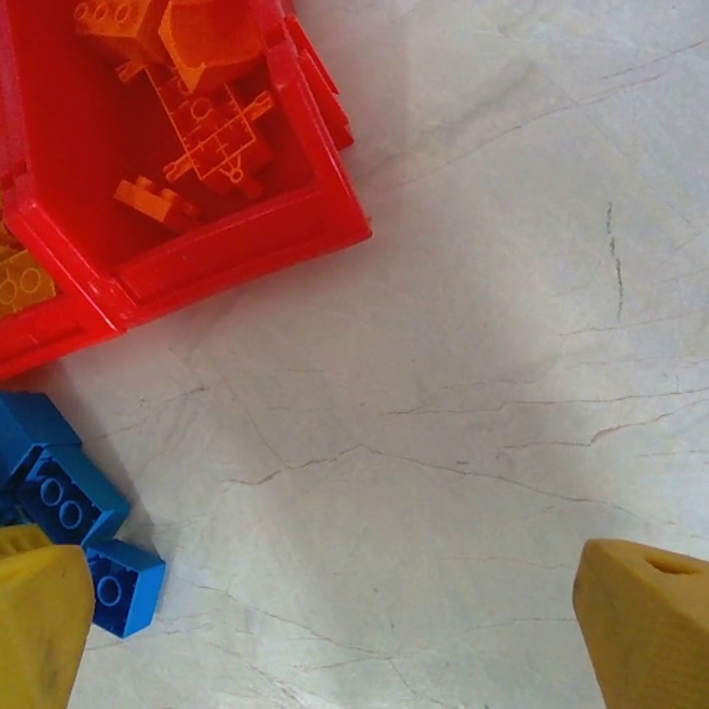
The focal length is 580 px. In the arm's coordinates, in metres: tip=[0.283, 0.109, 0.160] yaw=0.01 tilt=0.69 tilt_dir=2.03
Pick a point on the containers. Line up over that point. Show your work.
Containers: pixel (228, 259)
Where the gripper would land: (457, 496)
Error right in the image ~ -0.080 m
Error up in the image ~ 0.094 m
Image right, in the arm's axes = (cos(yaw), sin(yaw)) = (cos(0.01), sin(0.01)) = (1.000, 0.010)
Image up, in the arm's axes = (-sin(yaw), cos(yaw)) = (-0.010, 1.000)
Move = error right * image right + error up * image up = -0.080 * (1.000, 0.010) + 0.094 * (-0.010, 1.000) = (-0.081, 0.093) m
Goal = tip + move = (0.283, 0.109) + (-0.081, 0.093) = (0.202, 0.202) m
Length of the move = sqrt((-0.081)**2 + 0.093**2) = 0.123 m
Lined up before the move (within 0.02 m)? 0.123 >= 0.02, so no
